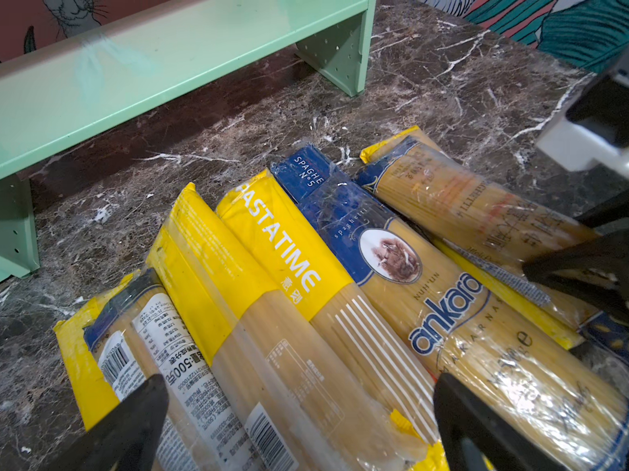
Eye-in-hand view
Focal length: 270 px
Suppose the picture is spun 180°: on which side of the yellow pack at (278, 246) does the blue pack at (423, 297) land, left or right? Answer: Left.
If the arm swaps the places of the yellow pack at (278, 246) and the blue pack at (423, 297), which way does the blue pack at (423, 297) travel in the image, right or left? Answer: Left.
